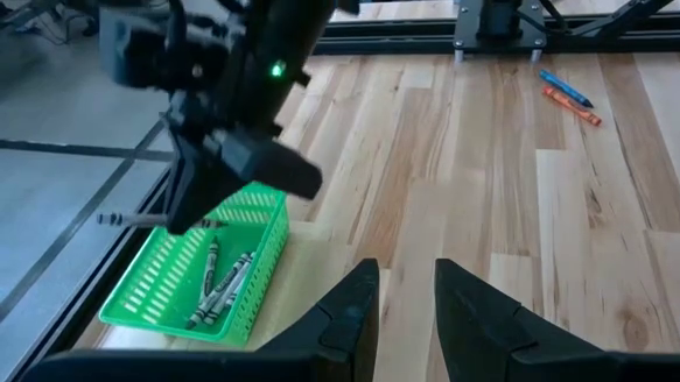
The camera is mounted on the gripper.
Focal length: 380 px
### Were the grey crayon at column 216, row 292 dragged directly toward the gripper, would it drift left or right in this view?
right

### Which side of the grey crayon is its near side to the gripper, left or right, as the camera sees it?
right

